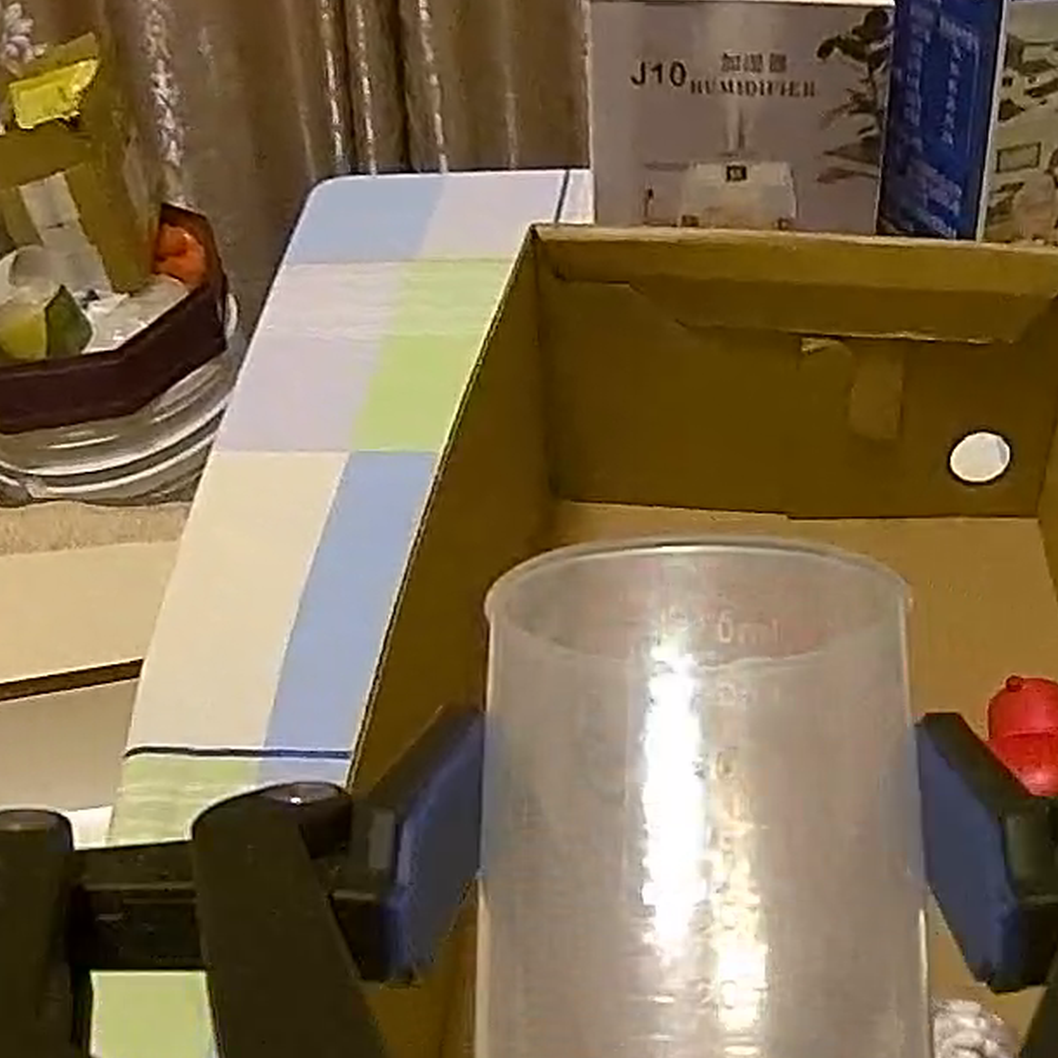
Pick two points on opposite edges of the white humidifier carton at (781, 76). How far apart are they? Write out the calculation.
Physical size ≈ 13.2 cm
Edge pixels: (587, 72), (889, 79)
Size in the image = √((889 − 587)² + (79 − 72)²) = 302 px
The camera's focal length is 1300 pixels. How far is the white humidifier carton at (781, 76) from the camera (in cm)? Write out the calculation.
Depth = focal length × physical size / size in the image = 1300 × 13.2 / 302 = 56.8 cm
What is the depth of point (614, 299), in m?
0.477
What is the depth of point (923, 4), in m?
0.558
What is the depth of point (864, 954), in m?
0.119
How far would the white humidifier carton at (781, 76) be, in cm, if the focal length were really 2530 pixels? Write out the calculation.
Depth = focal length × physical size / size in the image = 2530 × 13.2 / 302 = 110.6 cm
